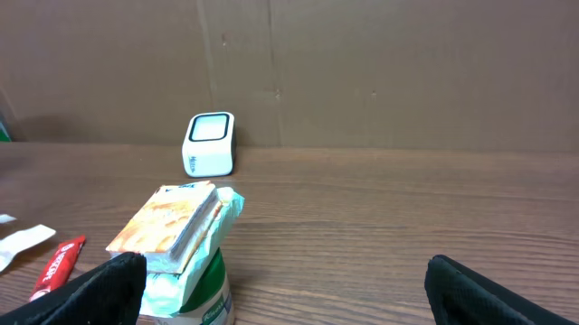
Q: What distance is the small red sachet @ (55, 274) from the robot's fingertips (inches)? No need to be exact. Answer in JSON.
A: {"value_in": 14}
